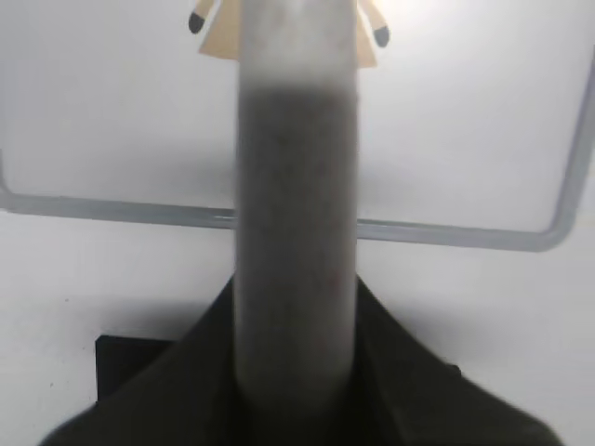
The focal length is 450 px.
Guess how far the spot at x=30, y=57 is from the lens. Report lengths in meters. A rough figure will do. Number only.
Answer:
0.16
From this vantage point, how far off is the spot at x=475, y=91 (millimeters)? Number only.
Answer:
155
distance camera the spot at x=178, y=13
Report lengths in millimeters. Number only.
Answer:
155
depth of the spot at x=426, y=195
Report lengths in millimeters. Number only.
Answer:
167
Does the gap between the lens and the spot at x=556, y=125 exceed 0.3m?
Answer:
no
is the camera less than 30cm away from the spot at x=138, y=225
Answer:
yes
